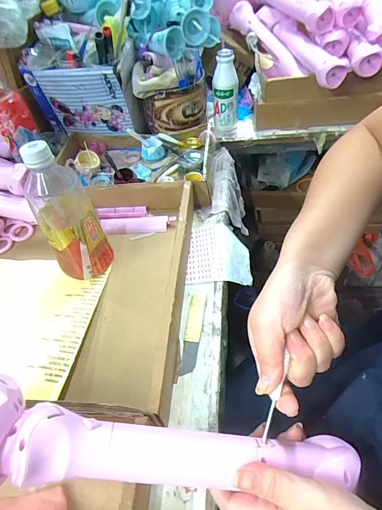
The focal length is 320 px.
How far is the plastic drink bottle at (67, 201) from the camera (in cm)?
41.0
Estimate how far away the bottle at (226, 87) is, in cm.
64.8
